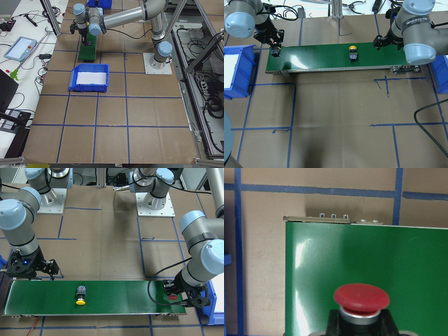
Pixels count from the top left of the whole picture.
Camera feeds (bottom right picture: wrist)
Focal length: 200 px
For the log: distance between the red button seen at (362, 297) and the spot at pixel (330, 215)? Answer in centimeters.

18.6

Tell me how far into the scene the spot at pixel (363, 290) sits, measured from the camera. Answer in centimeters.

15.8

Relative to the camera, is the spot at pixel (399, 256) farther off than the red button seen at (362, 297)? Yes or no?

Yes

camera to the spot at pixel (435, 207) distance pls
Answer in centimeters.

30.1

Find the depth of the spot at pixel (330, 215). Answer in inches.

12.3

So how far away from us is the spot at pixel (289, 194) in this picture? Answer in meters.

0.311

